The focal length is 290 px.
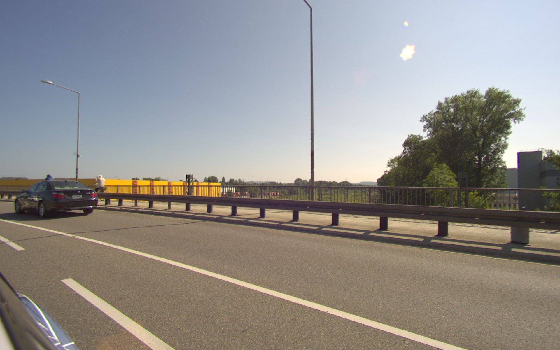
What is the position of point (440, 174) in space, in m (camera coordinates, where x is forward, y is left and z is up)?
(50.52, -28.70, -0.06)

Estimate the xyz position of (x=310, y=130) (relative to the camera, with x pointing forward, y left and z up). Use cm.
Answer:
(1203, -143, 176)

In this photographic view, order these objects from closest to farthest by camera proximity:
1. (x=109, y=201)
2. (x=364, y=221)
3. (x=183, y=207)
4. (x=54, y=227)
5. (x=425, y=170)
(x=364, y=221) < (x=54, y=227) < (x=109, y=201) < (x=183, y=207) < (x=425, y=170)

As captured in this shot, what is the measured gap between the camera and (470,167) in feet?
246

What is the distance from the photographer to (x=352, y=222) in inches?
337

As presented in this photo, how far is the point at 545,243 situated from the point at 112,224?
11.4m

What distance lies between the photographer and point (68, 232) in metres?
8.26

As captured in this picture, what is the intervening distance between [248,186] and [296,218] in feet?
17.4

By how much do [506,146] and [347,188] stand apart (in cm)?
9139

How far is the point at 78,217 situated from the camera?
38.6 ft

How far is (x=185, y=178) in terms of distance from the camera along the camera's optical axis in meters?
21.2

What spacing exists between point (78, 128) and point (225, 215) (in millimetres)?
19932

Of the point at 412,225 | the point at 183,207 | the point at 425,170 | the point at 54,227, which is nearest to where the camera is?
the point at 412,225

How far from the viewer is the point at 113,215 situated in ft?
40.6

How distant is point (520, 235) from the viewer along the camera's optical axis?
18.4 feet

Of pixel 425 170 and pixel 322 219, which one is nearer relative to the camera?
pixel 322 219

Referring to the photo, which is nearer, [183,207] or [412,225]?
[412,225]

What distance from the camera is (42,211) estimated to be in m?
11.4

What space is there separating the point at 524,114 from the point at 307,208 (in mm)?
93822

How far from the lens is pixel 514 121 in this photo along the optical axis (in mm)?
74260

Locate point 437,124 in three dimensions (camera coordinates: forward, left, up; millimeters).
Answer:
(79804, -44442, 13095)

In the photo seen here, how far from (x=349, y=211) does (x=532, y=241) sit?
11.8ft

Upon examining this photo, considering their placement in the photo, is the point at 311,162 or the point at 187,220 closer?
the point at 187,220
